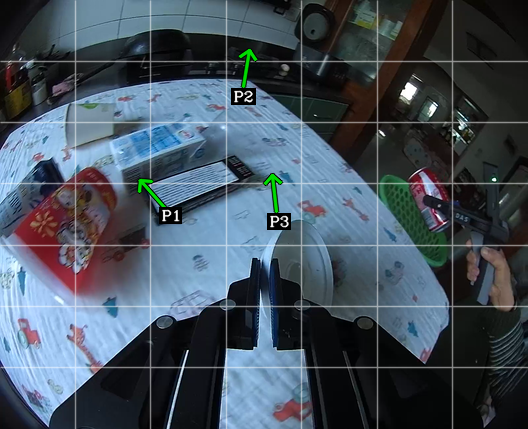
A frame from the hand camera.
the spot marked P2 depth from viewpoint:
35.4 in.
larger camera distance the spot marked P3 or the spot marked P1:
The spot marked P3.
